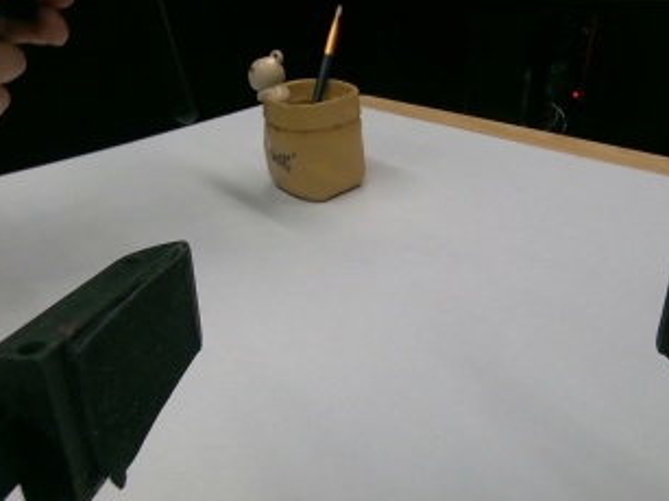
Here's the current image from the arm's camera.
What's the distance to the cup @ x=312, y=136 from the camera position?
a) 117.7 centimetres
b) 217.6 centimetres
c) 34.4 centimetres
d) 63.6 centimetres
c)
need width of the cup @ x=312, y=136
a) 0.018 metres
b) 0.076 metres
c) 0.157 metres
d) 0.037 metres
b)
